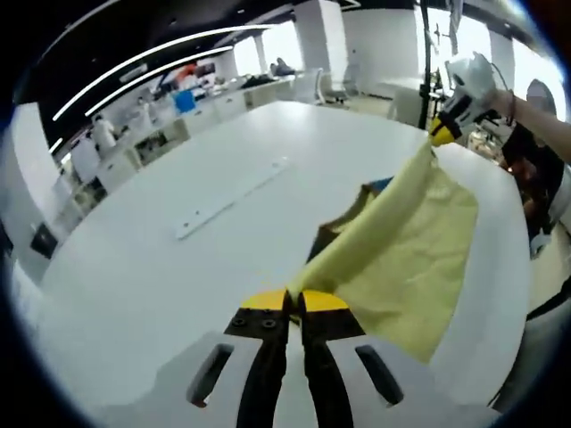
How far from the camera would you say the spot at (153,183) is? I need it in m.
The spot at (153,183) sits about 0.481 meters away.

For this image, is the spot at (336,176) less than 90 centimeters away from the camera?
Yes.

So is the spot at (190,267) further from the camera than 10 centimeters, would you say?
Yes.

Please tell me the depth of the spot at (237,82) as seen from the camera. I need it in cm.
About 232.2 centimeters from the camera.

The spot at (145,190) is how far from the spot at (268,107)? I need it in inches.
approx 27.8 inches

